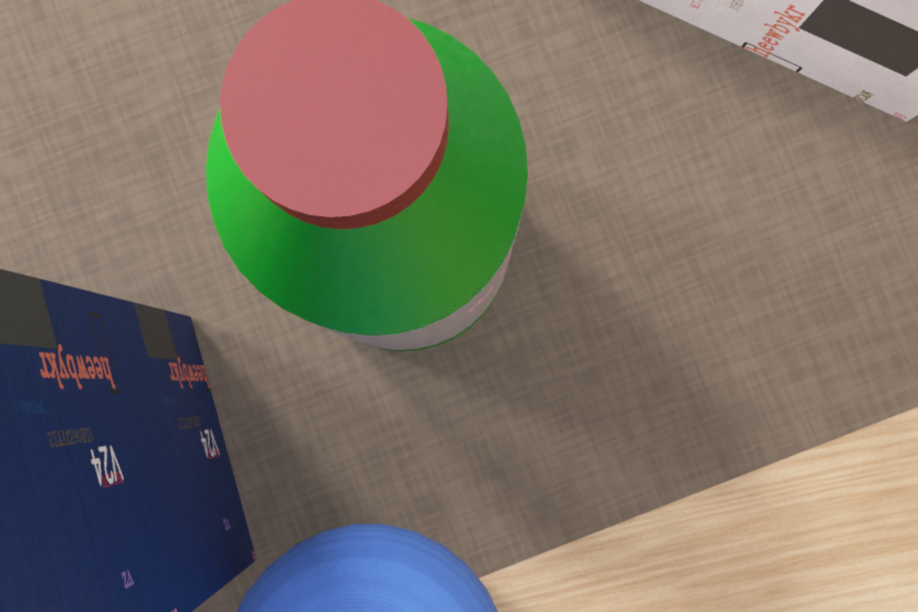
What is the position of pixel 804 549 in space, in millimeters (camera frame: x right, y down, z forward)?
(90, 64, 333)

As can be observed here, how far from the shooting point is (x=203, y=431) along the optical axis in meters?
0.312

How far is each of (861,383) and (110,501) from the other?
0.201 meters

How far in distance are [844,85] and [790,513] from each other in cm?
11.3

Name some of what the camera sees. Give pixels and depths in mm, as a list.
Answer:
- bottle [360,160]: 167 mm

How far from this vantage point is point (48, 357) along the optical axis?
0.212 meters

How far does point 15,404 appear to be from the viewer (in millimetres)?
191

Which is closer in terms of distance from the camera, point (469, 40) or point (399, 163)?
point (399, 163)

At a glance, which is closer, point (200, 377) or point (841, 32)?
point (841, 32)

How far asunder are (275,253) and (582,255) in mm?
149

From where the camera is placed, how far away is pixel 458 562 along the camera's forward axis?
295 millimetres

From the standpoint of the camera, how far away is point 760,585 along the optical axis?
332 millimetres

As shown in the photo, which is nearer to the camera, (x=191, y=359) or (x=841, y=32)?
(x=841, y=32)

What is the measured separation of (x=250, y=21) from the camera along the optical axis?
0.343 m

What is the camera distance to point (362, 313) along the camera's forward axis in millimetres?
212

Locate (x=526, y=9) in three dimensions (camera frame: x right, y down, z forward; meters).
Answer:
(0.018, -0.080, 0.342)

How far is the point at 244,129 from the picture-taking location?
168 millimetres

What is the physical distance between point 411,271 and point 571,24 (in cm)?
16.0
